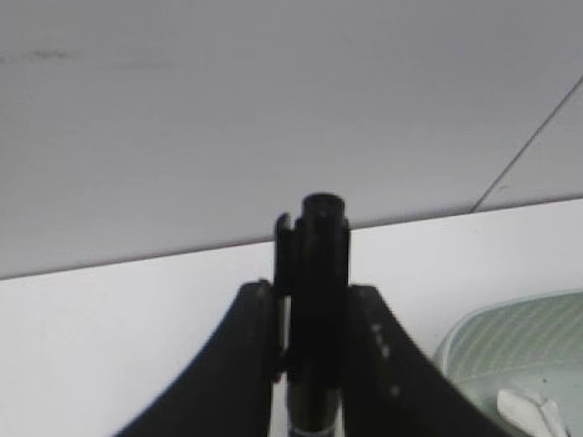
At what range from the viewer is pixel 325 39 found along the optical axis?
0.750ft

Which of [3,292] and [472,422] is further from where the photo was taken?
[3,292]

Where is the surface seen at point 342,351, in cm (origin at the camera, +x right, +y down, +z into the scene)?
(0.9, 2.3, 11.2)

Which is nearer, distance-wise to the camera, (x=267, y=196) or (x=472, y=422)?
(x=472, y=422)

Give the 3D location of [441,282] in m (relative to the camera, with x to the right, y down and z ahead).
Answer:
(0.089, 0.038, 0.370)

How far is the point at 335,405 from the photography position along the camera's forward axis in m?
0.120

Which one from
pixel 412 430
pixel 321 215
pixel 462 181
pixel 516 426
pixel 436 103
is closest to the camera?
pixel 412 430

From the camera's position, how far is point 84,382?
0.309 meters

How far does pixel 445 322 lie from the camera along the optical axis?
35.8cm

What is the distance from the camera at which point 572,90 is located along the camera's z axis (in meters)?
0.306

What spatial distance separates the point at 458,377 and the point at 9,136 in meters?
0.239

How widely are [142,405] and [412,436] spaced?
0.259 meters

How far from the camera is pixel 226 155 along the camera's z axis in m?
0.280

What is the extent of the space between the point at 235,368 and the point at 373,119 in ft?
0.697

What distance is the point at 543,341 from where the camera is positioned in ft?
1.048

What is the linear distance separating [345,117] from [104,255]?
154mm

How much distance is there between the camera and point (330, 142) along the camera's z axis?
293 millimetres
